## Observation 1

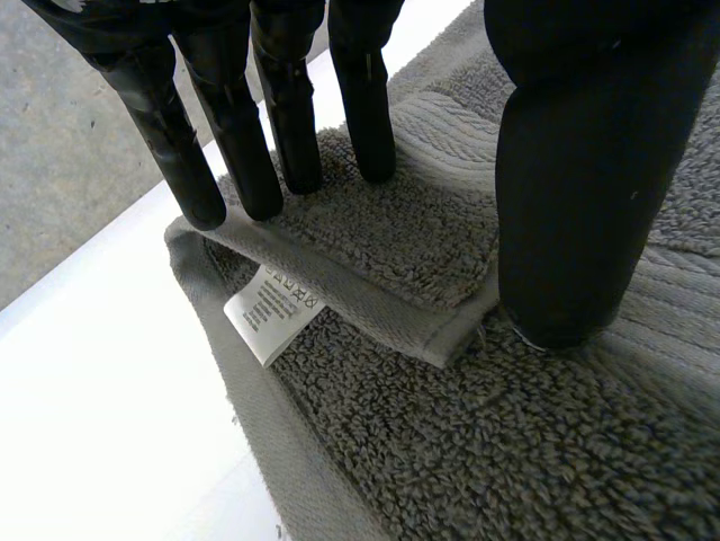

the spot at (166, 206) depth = 51.0 cm
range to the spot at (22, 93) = 49.4 cm
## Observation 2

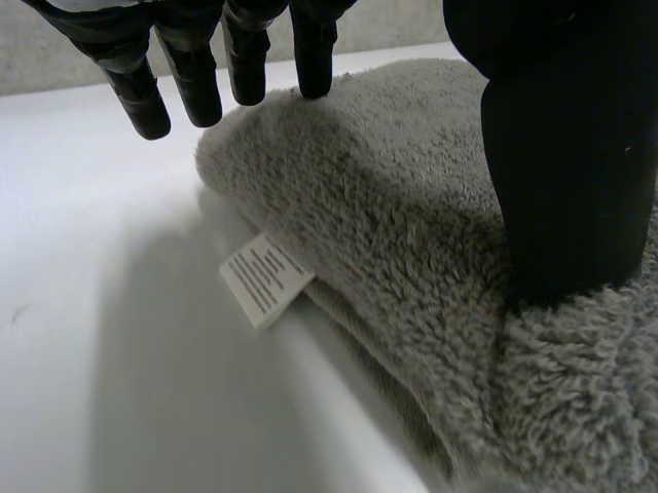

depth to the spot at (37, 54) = 50.6 cm
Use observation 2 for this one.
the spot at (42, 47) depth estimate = 50.5 cm
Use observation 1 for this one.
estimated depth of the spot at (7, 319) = 48.5 cm
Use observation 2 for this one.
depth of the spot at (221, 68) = 60.6 cm
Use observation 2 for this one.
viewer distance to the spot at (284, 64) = 64.4 cm
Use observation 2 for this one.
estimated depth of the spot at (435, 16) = 70.4 cm
